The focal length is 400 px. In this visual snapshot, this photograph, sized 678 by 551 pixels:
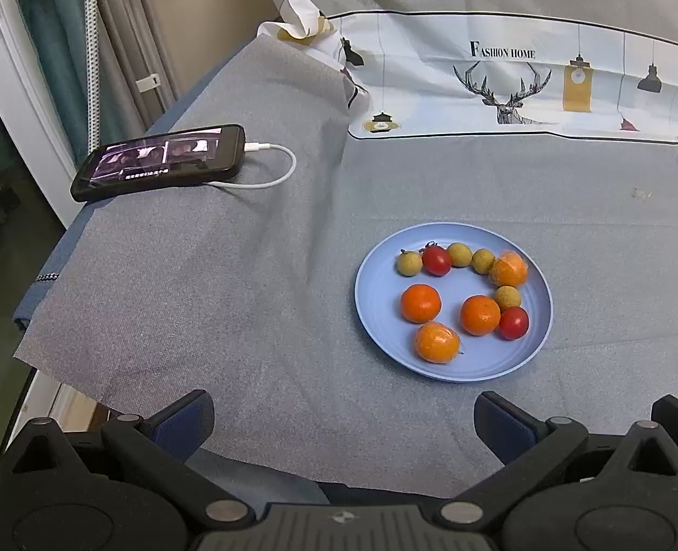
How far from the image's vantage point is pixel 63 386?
87.0 centimetres

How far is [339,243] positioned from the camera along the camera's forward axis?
1.495 ft

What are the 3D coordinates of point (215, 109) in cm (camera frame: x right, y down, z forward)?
(-13.3, -18.0, 39.1)

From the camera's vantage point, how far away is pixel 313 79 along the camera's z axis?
0.48m

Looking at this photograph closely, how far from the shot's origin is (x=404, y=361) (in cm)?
33.8

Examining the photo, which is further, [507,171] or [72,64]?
[72,64]

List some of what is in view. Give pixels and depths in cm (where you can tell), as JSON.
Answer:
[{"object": "white printed cloth", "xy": [547, 94], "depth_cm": 63.4}, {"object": "white charging cable", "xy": [294, 164]}, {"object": "oranges", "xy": [437, 343], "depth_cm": 33.4}, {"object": "light blue plate", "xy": [531, 336], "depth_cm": 34.8}, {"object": "black phone", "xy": [159, 161], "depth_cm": 31.8}]

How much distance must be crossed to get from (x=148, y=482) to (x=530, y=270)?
407 millimetres

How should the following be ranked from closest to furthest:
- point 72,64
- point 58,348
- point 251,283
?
point 58,348 → point 251,283 → point 72,64

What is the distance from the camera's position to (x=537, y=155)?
0.56 meters

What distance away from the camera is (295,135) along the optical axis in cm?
42.7

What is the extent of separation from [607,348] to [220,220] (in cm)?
38.7

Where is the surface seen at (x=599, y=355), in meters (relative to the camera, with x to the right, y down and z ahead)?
(0.262, 0.077, 0.336)

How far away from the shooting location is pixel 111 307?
0.765 feet

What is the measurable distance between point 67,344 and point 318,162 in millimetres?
328

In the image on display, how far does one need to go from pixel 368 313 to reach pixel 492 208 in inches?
9.45

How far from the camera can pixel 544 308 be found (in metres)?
0.36

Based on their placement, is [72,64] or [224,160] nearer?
[224,160]
